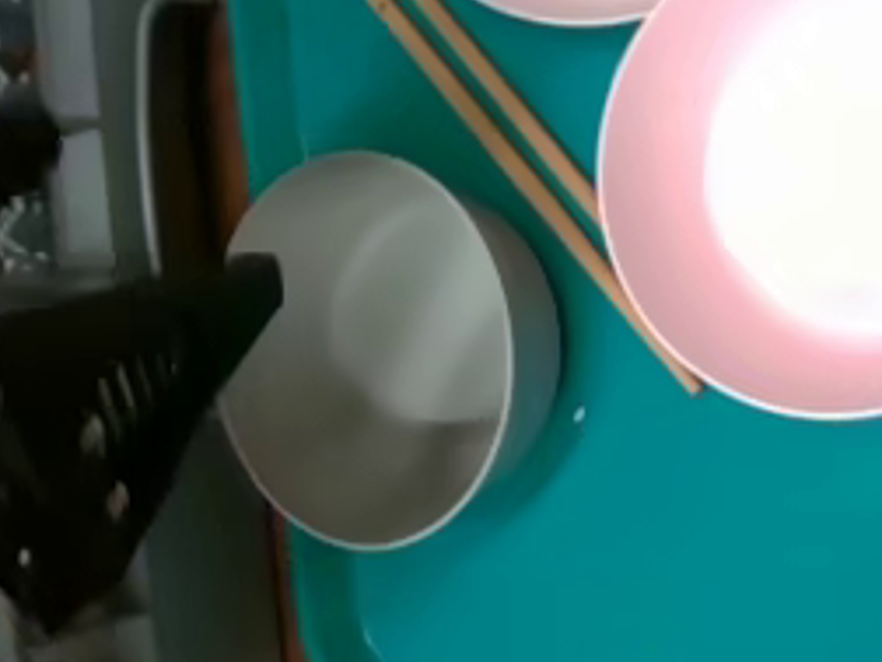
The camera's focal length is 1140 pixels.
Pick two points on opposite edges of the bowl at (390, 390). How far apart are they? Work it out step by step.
Physical size ≈ 11.9 cm
Opposite edges: (379, 546), (405, 162)
Size in pixels = sqrt((405 - 379)^2 + (546 - 162)^2) = 385 px
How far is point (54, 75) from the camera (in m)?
0.38
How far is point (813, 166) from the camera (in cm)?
31.1
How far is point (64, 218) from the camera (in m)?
0.39
